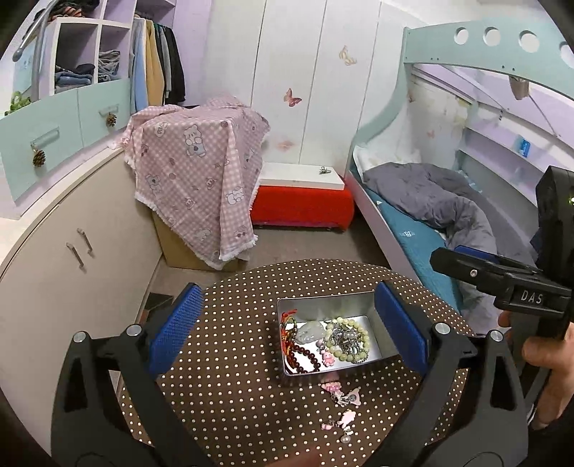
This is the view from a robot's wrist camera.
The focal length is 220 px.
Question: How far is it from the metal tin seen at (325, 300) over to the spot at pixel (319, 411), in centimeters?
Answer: approx 14.2 centimeters

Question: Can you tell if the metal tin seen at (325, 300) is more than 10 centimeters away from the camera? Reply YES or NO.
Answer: YES.

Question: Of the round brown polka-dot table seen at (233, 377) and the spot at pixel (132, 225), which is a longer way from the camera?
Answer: The spot at pixel (132, 225) lies farther out.

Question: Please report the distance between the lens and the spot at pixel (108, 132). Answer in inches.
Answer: 25.0 inches or so.

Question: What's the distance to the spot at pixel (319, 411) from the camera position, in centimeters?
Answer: Around 18.4 centimeters.

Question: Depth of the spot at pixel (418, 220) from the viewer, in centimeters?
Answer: Its depth is about 106.3 centimeters.

